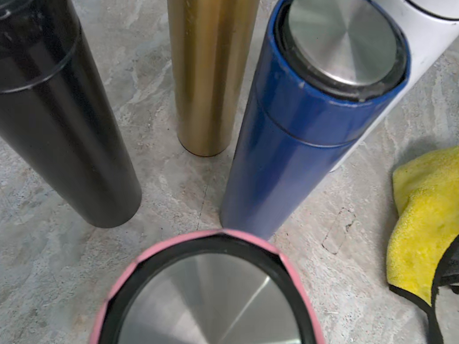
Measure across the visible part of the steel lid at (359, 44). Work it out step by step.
Actual span ≈ 5.3 cm
Edge pixels: (287, 11), (405, 65)
Span in the image = √((405 − 287)² + (65 − 11)²) = 130 px
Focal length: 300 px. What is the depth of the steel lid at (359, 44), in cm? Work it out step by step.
Distance = focal length × actual span ÷ span in the image = 300 × 5.3 ÷ 130 = 12.2 cm
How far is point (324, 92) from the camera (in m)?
0.114
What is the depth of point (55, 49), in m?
0.127
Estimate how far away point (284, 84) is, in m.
0.120
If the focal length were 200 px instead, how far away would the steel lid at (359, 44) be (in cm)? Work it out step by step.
Distance = focal length × actual span ÷ span in the image = 200 × 5.3 ÷ 130 = 8.2 cm
